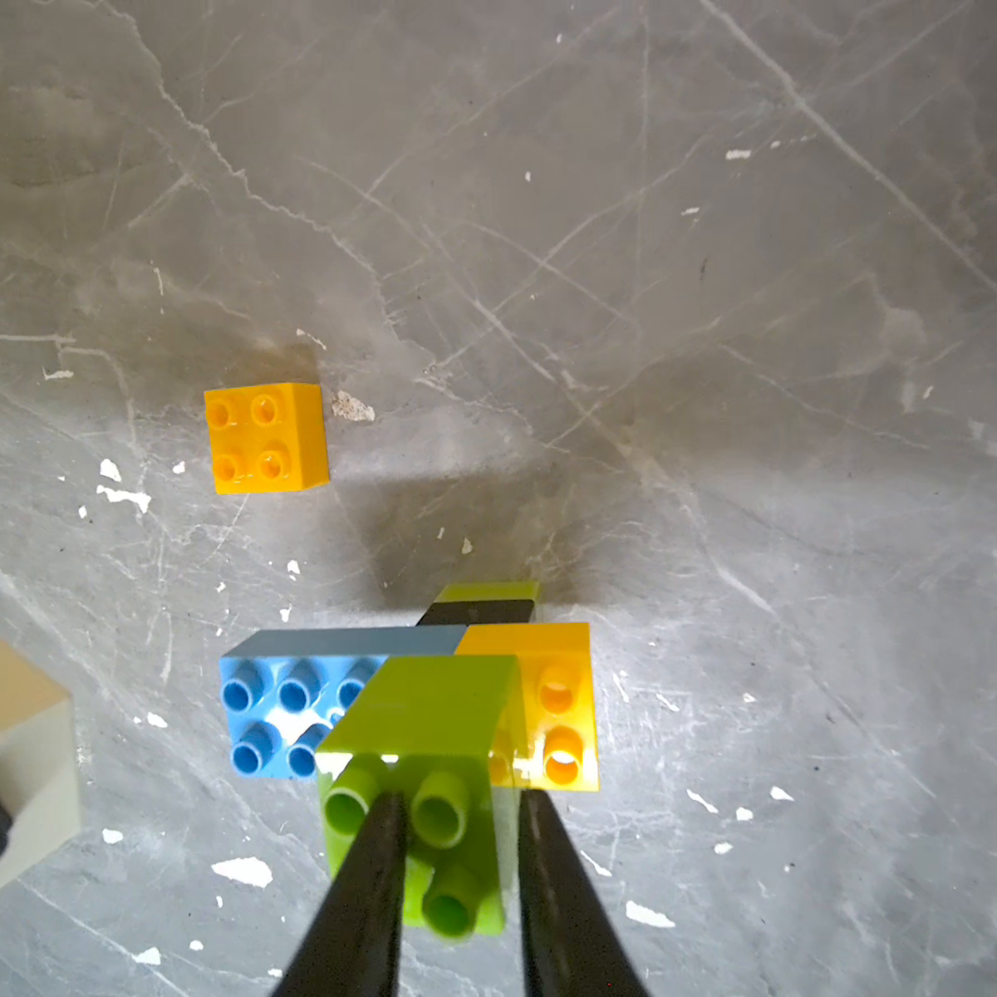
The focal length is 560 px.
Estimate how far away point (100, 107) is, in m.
0.19
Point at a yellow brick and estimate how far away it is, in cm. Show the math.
Pixel: (264, 424)
Endpoints: (210, 444), (324, 433)
Apparent size = √((324 - 210)² + (444 - 433)²) = 115 px
Actual size ≈ 3.6 cm
Depth = focal length · actual size / apparent size = 560 · 3.6 / 115 = 17.5 cm
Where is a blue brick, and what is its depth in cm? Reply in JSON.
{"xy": [292, 676], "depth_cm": 14.1}
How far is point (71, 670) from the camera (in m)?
0.23
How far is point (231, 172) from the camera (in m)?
0.19
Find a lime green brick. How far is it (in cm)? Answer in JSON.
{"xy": [430, 735], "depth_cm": 9.4}
